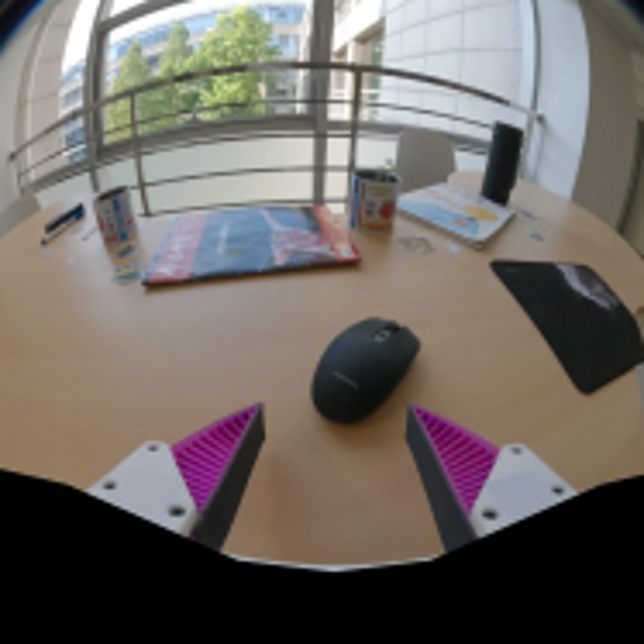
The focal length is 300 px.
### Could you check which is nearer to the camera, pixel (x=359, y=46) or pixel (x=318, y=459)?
Pixel (x=318, y=459)

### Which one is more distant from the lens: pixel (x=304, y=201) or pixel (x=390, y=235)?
Pixel (x=304, y=201)

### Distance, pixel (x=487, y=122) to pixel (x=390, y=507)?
Around 91.5 in

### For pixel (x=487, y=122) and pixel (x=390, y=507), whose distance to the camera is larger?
Pixel (x=487, y=122)

